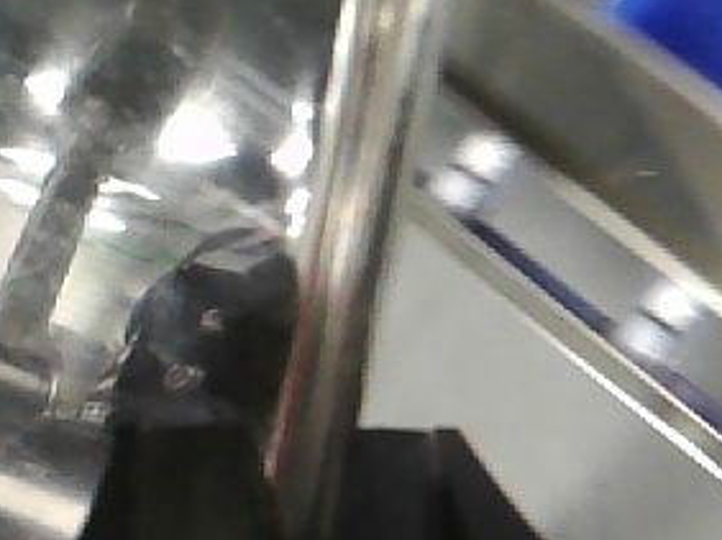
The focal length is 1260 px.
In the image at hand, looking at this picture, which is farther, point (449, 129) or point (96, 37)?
point (449, 129)

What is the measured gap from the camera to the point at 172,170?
144 millimetres

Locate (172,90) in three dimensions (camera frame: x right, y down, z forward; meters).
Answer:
(-0.022, -0.021, 0.146)

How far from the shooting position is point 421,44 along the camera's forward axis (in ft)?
0.403

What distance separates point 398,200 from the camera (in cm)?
12.1

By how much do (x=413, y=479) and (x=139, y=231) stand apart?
0.055 m

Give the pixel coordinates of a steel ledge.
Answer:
(689, 195)

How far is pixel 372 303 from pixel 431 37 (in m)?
0.027

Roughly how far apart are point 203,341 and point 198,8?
41mm

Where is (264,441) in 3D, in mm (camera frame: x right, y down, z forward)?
(-8, 15, 110)

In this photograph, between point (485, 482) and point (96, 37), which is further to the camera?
point (96, 37)

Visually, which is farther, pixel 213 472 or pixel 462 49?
pixel 462 49

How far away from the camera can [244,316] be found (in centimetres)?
13.2

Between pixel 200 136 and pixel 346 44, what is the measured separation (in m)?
0.020

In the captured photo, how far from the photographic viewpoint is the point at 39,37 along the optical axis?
0.149 meters

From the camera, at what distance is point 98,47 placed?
0.149 meters

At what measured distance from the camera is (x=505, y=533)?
95mm

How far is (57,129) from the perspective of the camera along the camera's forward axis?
0.493 feet
